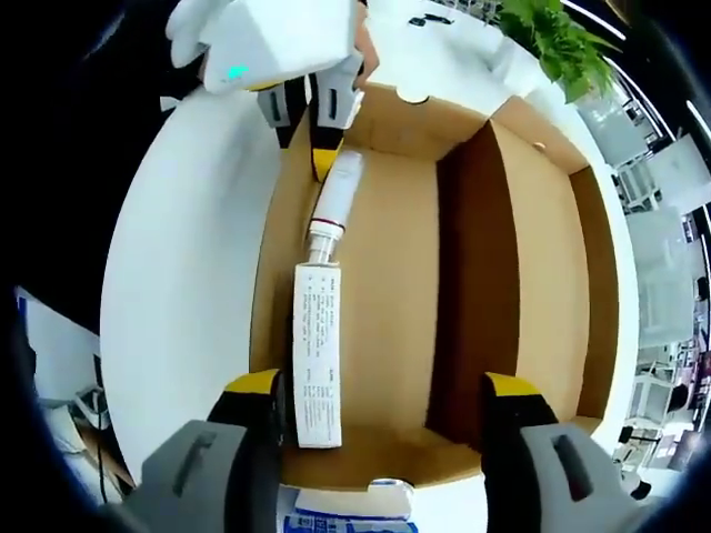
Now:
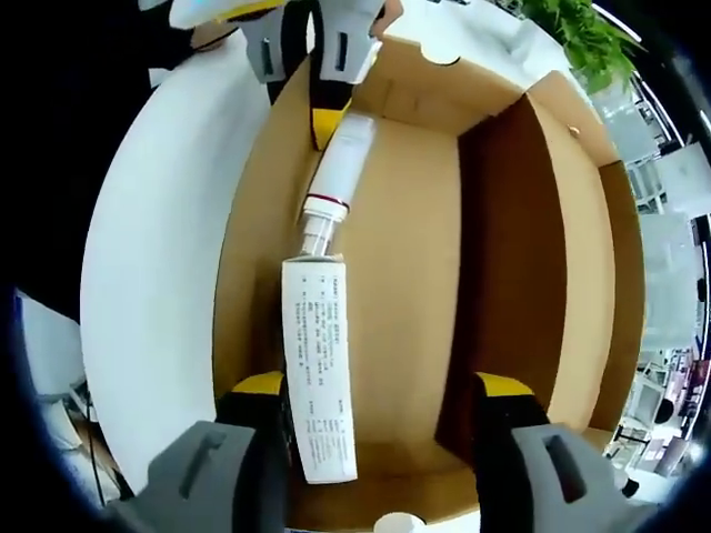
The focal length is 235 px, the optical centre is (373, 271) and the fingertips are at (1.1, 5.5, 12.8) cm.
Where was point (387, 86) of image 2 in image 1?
[370, 124]
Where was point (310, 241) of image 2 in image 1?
[315, 255]
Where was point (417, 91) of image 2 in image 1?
[397, 127]
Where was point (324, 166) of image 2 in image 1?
[324, 195]
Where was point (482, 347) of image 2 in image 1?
[462, 343]
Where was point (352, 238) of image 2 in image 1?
[349, 252]
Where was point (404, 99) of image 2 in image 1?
[386, 134]
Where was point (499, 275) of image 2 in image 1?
[470, 279]
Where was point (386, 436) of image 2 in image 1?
[377, 421]
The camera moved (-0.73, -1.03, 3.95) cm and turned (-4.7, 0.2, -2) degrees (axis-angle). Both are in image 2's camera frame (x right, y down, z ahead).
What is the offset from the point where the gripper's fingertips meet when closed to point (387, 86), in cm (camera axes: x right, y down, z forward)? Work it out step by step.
Match in image 1: (370, 124)
Lens distortion: too large to triangulate
Estimated depth: about 14.4 cm
Right of the camera: about 1.1 cm
Down from the camera: about -14.8 cm
Offset = (right, down, depth) - fingertips = (1.1, -14.8, 14.4) - (1.1, 5.5, 12.8) = (0.0, -20.3, 1.6) cm
If I closed now, would that point be between the fingertips? no
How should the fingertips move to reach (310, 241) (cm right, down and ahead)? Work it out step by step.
Match in image 1: (315, 255)
Lens distortion: small
Without the rotation = (315, 255) rotated by (4.7, -0.2, 2) degrees = (315, 233)
Shift in y = 233 - 241 = -8 px, too small to triangulate
Estimated depth: about 13.7 cm
Right of the camera = (x - centre x) * depth / focal length = (310 - 373) * 13.7 / 235 = -3.7 cm
Down from the camera = (y - centre y) * depth / focal length = (241 - 271) * 13.7 / 235 = -1.7 cm
Offset = (right, down, depth) - fingertips = (-3.7, -1.7, 13.7) - (1.1, 5.5, 12.8) = (-4.8, -7.2, 0.9) cm
If I closed now, would that point be between the fingertips? no
